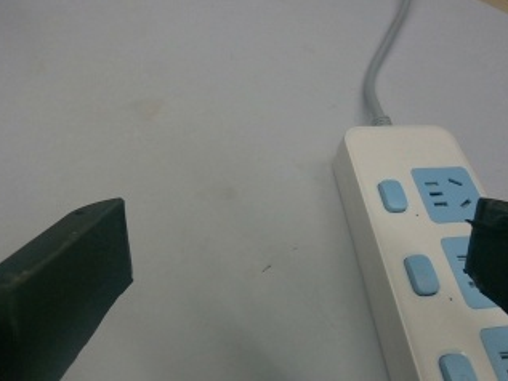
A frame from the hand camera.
When you look at this photo, can you tell me which of the two, the power strip or the small blue button seen at (422,274), is positioned farther away from the camera that took it? The power strip.
The small blue button seen at (422,274): how long? Around 1.9 centimeters.
